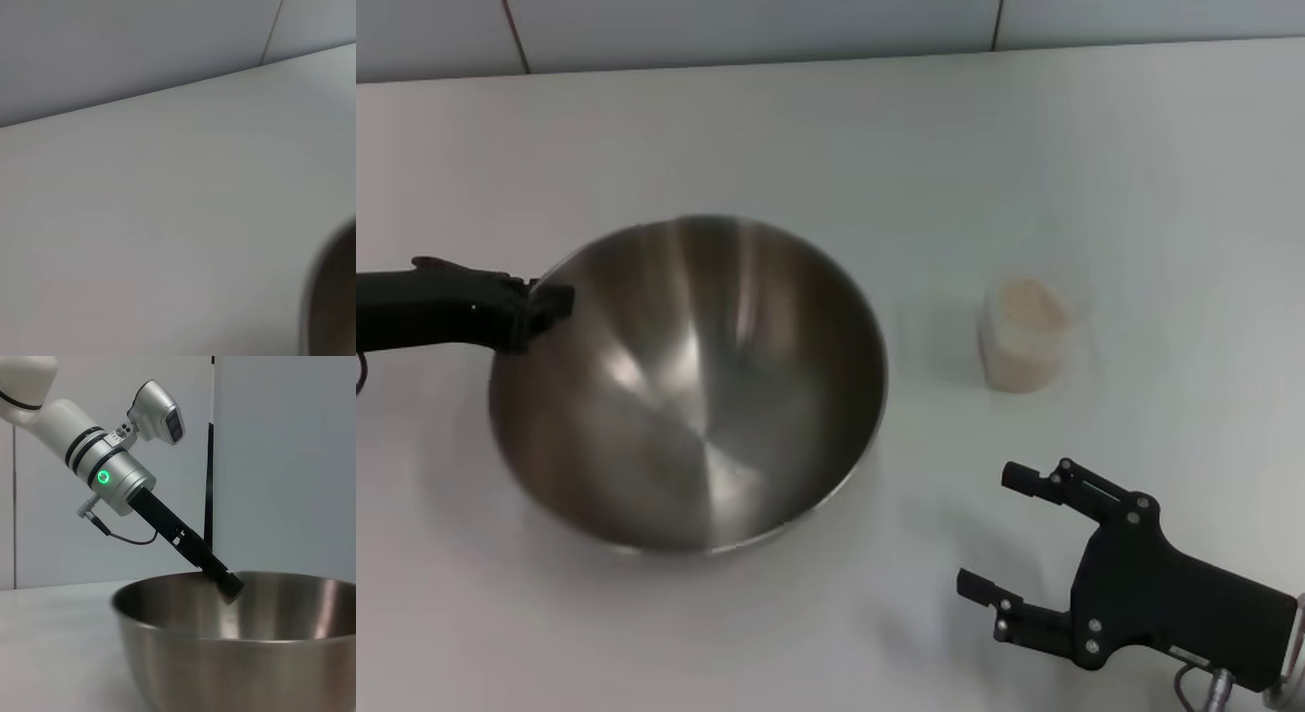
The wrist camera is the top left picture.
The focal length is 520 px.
point (x=305, y=121) distance to camera: 48 centimetres
point (x=268, y=353) depth value: 29 centimetres
point (x=326, y=81) vs point (x=68, y=40) farther: point (x=326, y=81)
depth reading for point (x=199, y=310): 30 centimetres
point (x=321, y=33) or point (x=188, y=204) in front: point (x=188, y=204)
Distance (point (x=268, y=353), point (x=326, y=81)): 35 centimetres
point (x=305, y=121) to point (x=68, y=40) straight line: 22 centimetres
